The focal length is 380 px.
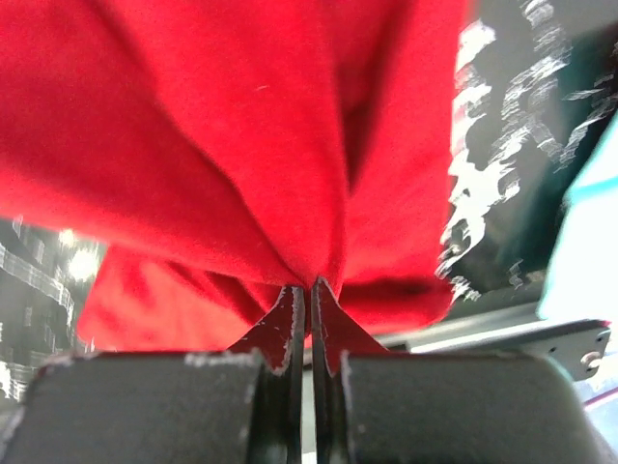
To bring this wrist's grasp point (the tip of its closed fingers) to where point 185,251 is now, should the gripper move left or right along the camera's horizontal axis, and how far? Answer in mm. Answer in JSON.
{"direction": "left", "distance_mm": 59}

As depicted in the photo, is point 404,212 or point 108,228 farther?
point 404,212

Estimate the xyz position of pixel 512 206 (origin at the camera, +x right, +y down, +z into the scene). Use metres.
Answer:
(0.130, -0.019, 0.245)

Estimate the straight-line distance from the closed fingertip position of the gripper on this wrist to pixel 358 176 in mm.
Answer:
68

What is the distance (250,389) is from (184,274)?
0.657ft

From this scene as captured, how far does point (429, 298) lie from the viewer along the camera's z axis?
0.240 metres

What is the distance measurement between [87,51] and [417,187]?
168 mm

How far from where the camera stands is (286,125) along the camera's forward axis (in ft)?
0.575

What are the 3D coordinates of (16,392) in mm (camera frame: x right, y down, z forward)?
(-229, 121, 290)

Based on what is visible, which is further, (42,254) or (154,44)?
(42,254)

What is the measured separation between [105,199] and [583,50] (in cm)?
25.2

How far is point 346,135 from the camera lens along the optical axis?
189 mm

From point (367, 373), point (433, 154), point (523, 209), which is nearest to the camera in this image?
point (367, 373)

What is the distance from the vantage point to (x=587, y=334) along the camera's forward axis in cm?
30.6

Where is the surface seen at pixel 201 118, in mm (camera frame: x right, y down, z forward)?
(-51, -54, 172)

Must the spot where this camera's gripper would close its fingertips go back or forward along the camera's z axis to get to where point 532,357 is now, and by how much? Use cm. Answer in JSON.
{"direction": "back", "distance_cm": 11.5}

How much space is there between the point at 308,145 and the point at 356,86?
3.8 centimetres

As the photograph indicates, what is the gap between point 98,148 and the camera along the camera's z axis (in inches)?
6.84

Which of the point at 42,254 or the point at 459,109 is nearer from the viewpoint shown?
the point at 459,109

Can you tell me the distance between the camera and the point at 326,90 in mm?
174

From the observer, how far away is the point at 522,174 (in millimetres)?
233

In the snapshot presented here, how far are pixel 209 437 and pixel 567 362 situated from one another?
1.252 feet

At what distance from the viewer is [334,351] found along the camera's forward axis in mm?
78

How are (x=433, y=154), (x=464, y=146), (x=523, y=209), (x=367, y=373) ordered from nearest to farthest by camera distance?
(x=367, y=373) → (x=433, y=154) → (x=464, y=146) → (x=523, y=209)

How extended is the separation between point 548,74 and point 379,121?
10.2 centimetres

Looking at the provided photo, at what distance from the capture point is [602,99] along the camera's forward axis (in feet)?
0.695

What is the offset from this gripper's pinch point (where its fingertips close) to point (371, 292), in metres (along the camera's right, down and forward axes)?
(0.038, 0.016, 0.088)
